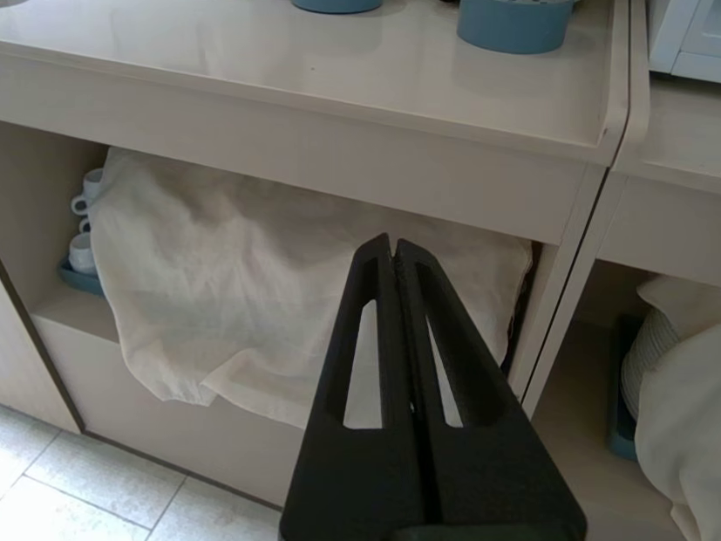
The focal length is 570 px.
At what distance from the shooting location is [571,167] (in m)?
0.47

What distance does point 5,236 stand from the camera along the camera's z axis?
876 millimetres

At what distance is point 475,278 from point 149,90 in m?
0.46

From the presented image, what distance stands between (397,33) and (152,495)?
964mm

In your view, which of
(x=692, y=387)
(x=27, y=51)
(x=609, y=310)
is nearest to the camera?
(x=27, y=51)

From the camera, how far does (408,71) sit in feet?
1.80

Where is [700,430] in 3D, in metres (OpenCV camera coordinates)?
(0.411, 0.194, 0.693)

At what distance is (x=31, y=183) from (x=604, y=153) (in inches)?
33.69

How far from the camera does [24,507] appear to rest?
3.519ft

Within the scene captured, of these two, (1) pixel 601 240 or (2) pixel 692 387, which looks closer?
(1) pixel 601 240

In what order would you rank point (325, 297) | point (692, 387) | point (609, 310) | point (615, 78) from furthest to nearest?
point (609, 310)
point (325, 297)
point (692, 387)
point (615, 78)

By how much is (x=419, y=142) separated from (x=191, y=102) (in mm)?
229

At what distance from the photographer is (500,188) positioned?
0.50m

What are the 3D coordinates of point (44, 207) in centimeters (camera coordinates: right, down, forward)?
(-53.4, -10.7, 93.5)

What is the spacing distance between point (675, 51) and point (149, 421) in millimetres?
980

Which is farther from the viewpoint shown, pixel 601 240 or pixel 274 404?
pixel 274 404

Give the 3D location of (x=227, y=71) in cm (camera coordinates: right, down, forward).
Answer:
(-12.7, -18.9, 53.7)

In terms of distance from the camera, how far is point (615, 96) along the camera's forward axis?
0.45 metres

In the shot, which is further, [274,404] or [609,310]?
[609,310]

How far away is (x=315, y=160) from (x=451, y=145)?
0.437 ft

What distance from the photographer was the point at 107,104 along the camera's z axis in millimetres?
587

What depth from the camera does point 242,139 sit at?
1.819 feet

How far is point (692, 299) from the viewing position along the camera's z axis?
652 mm
